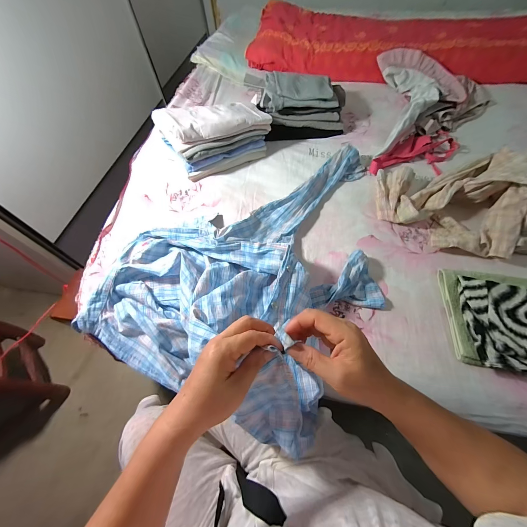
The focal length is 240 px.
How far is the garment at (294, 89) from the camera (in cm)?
70.9
